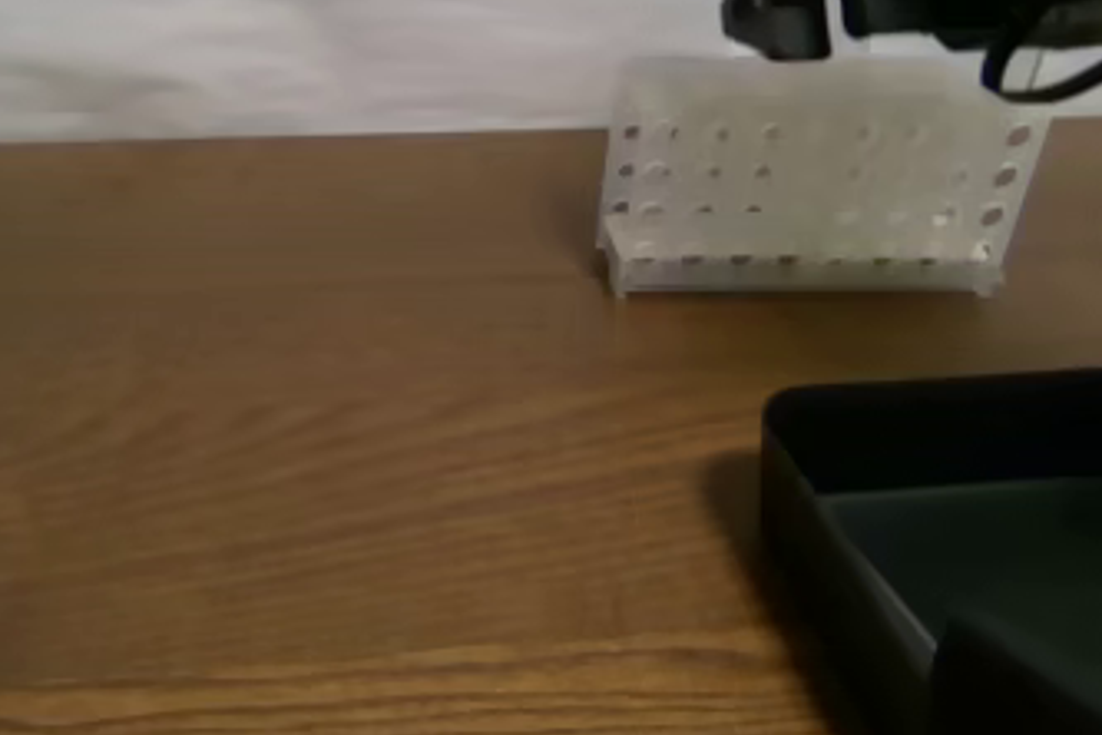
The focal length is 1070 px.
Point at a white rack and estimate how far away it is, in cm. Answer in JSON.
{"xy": [825, 177], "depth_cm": 46.3}
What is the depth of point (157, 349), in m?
0.441
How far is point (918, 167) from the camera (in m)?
0.463
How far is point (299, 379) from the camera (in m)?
0.424
